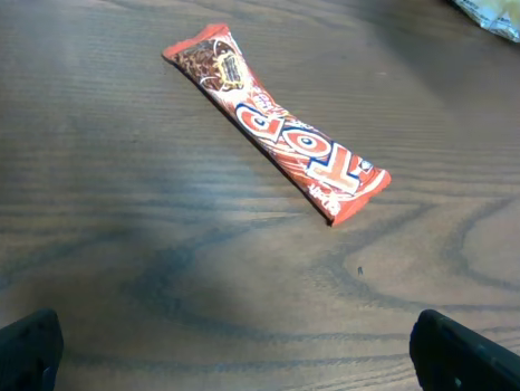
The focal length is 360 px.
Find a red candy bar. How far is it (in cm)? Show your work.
Location: (338, 179)
Edges: (196, 35), (365, 204)
Span in the image = √((365 − 196)² + (204 − 35)²) = 239 px
Physical span ≈ 16.5 cm
Distance from the camera = focal length × physical span ÷ span in the image = 360 × 16.5 ÷ 239 = 24.9 cm
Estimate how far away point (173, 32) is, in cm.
27.5
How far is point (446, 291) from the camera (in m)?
0.240
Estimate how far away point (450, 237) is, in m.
0.260
